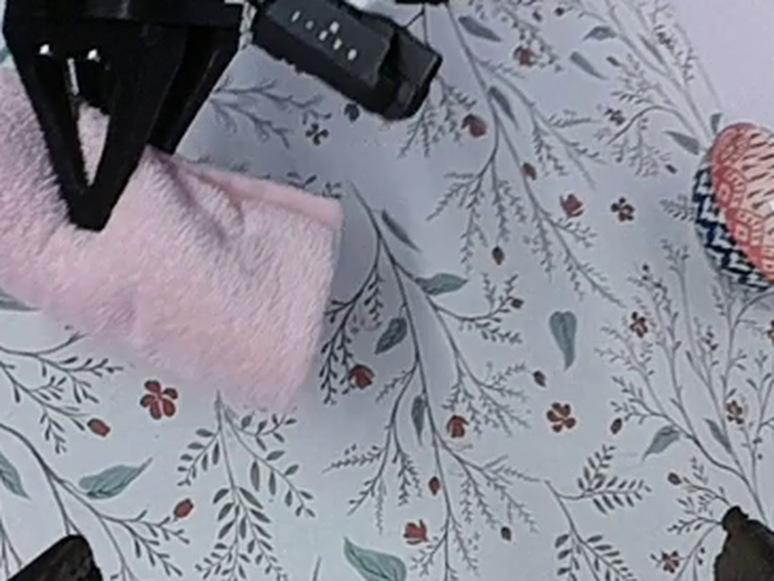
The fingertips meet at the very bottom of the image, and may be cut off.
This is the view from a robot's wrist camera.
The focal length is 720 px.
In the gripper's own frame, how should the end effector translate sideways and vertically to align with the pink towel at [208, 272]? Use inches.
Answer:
The gripper should go 2.5 in left and 1.2 in down.
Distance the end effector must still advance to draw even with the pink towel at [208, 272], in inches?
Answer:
5.5 in ahead.
